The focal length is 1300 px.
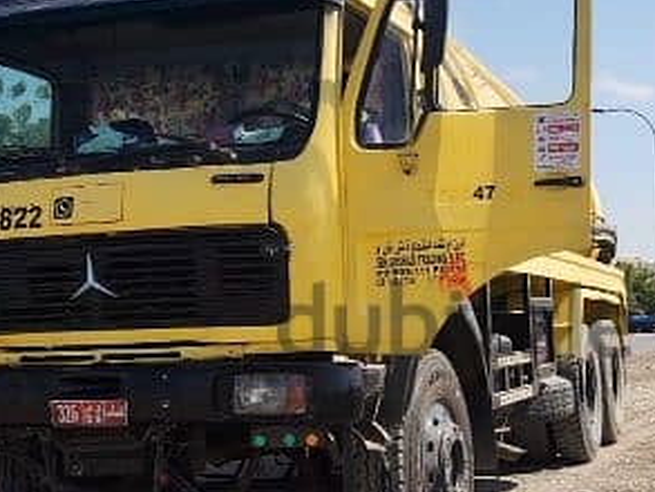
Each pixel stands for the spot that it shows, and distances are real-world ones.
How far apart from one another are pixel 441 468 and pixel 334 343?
1.08 m

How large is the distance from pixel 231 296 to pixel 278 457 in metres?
1.00

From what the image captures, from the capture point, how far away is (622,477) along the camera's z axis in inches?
393

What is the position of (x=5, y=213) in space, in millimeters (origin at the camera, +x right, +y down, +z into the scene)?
(-1446, -143, 6057)

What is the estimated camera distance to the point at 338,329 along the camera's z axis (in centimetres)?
581

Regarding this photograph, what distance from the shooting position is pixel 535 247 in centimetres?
607

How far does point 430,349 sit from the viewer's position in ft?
21.1

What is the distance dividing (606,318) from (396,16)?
281 inches

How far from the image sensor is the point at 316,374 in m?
5.61

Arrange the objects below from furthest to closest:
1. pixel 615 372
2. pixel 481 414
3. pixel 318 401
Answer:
pixel 615 372 > pixel 481 414 > pixel 318 401

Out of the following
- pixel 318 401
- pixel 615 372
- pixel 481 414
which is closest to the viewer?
pixel 318 401

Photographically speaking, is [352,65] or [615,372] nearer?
[352,65]

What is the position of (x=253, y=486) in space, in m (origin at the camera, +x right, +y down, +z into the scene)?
(-0.35, 1.16, 6.27)

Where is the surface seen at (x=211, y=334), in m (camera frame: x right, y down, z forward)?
(-0.50, 0.39, 5.75)

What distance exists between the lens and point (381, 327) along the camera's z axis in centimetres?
601

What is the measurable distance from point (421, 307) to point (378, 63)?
1.20m

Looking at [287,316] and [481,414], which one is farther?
[481,414]

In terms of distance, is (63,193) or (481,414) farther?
(481,414)

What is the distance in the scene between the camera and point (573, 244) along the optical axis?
6.09 metres

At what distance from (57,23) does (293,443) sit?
2405 mm

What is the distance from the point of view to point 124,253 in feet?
19.3

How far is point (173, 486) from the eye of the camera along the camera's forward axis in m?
6.17

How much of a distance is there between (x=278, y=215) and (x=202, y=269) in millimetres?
418
